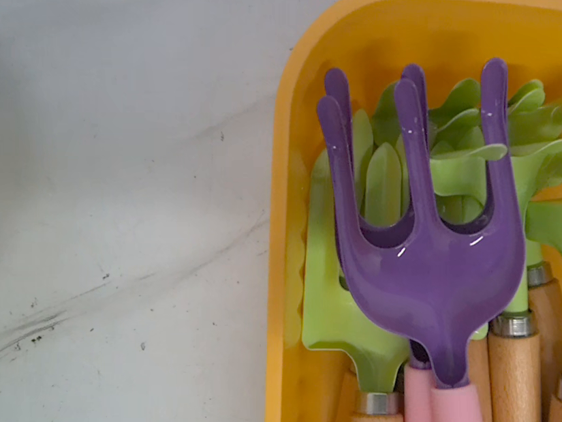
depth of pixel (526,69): 19 centimeters
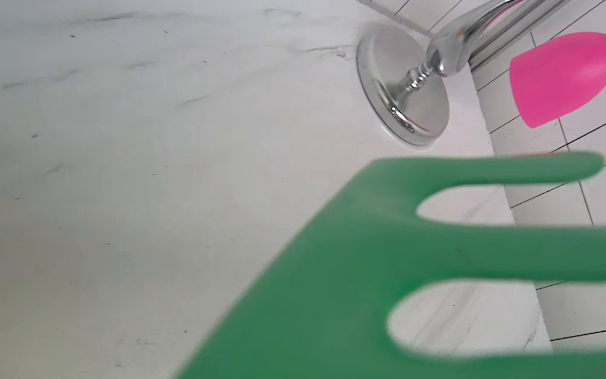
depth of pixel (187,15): 39 centimeters
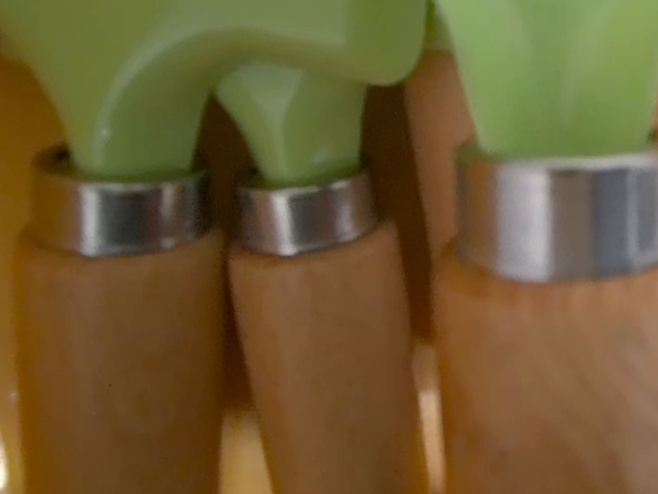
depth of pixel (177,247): 8 centimeters
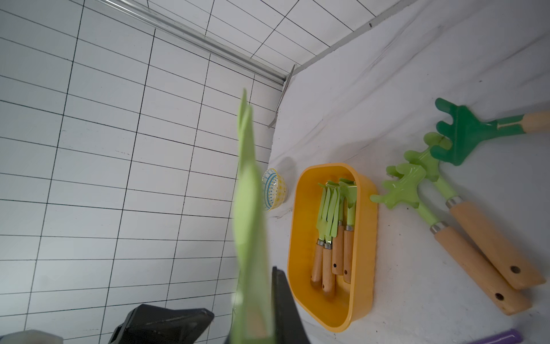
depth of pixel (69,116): 51 centimeters
